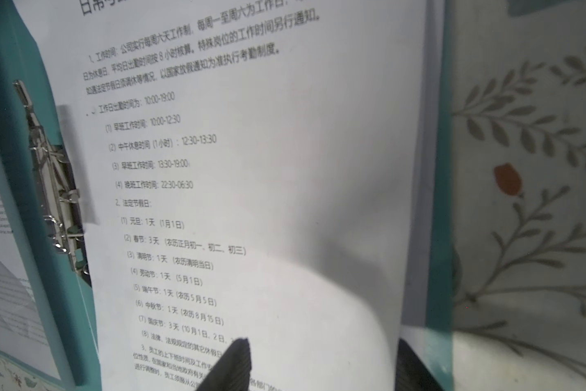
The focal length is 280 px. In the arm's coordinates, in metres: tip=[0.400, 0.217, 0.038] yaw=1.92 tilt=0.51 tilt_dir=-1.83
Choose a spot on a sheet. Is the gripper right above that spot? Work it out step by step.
Sheet: pixel (236, 75)
Going straight down, the gripper lands at: (342, 313)
Error right in the picture ≈ -0.045 m
Error up in the picture ≈ 0.091 m
Picture right, in the arm's axes = (cos(yaw), sin(yaw)) = (cos(1.92), sin(1.92)) = (-0.342, 0.940)
Picture up, in the arm's axes = (-sin(yaw), cos(yaw)) = (-0.940, -0.342)
Move = error right × picture right + error up × picture up = -0.045 × (-0.342, 0.940) + 0.091 × (-0.940, -0.342) = (-0.070, -0.073) m
New position = tip + move = (0.400, 0.217) + (-0.070, -0.073) = (0.330, 0.144) m
Distance to move = √((-0.070)² + (-0.073)²) = 0.101 m
Lined up (within 0.02 m)? 0.101 ≥ 0.02, so no
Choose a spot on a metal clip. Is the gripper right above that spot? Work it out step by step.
Metal clip: pixel (59, 195)
Going straight down, the gripper lands at: (342, 313)
Error right in the picture ≈ -0.168 m
Error up in the picture ≈ 0.038 m
Picture right, in the arm's axes = (cos(yaw), sin(yaw)) = (cos(1.92), sin(1.92)) = (-0.342, 0.940)
Picture up, in the arm's axes = (-sin(yaw), cos(yaw)) = (-0.940, -0.342)
Move = error right × picture right + error up × picture up = -0.168 × (-0.342, 0.940) + 0.038 × (-0.940, -0.342) = (0.022, -0.171) m
New position = tip + move = (0.400, 0.217) + (0.022, -0.171) = (0.422, 0.046) m
Distance to move = √(0.022² + (-0.171)²) = 0.172 m
Lined up (within 0.02 m)? 0.172 ≥ 0.02, so no
